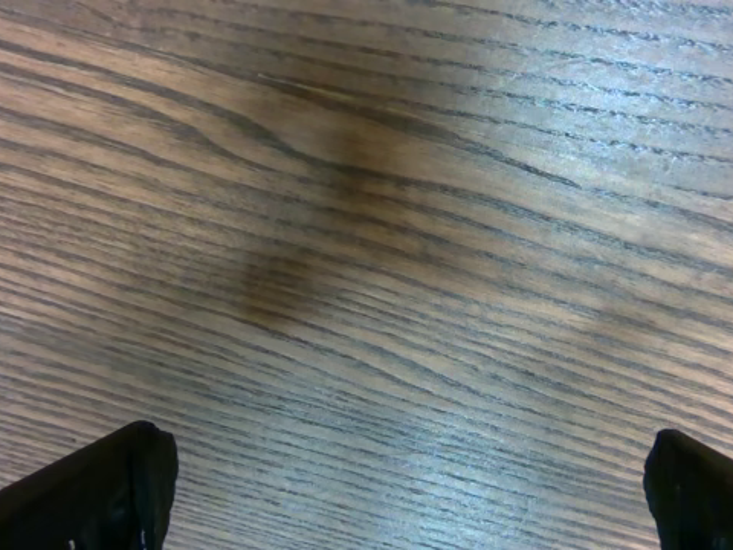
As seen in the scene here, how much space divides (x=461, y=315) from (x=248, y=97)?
0.07 metres

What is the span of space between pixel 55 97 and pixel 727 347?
16.9cm

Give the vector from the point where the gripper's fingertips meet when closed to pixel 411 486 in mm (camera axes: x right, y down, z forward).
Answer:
(5, 22, 36)

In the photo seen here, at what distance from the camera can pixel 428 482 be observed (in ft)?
0.43

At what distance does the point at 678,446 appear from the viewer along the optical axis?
82mm

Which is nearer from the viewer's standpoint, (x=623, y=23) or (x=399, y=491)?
(x=623, y=23)

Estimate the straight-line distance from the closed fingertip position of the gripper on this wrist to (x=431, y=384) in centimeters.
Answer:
3.1

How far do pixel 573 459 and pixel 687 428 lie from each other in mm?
29

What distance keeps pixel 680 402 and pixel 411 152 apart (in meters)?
0.09

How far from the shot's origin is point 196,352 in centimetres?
13.0

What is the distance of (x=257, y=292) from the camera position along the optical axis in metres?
0.12

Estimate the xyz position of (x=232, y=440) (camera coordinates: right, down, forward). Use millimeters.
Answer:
(-35, 44, 135)

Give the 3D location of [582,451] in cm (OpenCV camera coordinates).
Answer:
(5.5, 4.5, 12.2)

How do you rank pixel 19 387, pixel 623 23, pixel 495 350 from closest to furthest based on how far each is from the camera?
pixel 623 23 < pixel 495 350 < pixel 19 387

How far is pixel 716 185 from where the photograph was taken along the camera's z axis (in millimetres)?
103

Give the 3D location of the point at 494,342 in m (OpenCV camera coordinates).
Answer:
(0.031, 0.017, 0.119)

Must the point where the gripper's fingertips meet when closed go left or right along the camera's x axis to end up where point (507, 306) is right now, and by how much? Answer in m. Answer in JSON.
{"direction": "right", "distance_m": 0.027}

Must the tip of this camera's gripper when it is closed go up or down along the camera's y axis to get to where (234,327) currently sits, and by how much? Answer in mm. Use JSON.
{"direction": "up", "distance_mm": 21}

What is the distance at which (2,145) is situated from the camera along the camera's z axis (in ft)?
0.41

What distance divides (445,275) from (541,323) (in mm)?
26

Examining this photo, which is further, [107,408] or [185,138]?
[107,408]

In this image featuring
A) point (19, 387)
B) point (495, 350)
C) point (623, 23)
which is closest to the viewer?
point (623, 23)

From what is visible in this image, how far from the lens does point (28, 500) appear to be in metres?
0.07

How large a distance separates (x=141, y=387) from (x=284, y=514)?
52 millimetres

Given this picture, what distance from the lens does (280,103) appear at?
0.11 metres

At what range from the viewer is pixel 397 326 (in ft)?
0.40
